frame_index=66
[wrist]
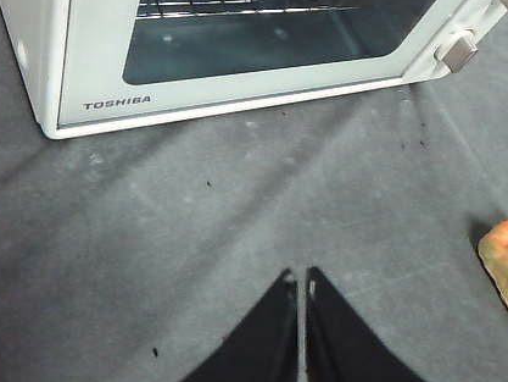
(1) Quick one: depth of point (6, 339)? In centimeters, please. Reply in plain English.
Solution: The image puts point (6, 339) at a depth of 31.7 cm.
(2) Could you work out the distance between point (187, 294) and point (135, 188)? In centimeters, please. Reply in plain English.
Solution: Measured point to point, point (187, 294) and point (135, 188) are 8.0 cm apart.
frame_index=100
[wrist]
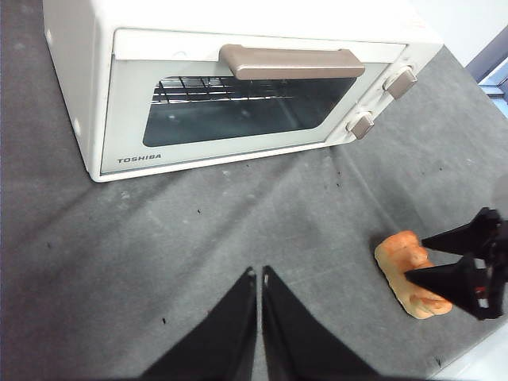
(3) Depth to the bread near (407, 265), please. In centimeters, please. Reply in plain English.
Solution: The bread near (407, 265) lies at roughly 42.4 cm from the camera.
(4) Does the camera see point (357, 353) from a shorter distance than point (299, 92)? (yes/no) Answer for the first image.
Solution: Yes
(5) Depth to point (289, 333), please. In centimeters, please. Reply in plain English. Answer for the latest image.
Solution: Point (289, 333) sits 7.8 cm from the camera.
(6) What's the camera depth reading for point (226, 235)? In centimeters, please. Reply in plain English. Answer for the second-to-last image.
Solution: From where the picture was taken, point (226, 235) is about 38.8 cm away.
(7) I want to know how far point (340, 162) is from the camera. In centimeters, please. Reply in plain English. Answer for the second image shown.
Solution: The estimated depth of point (340, 162) from the camera is 54.5 cm.
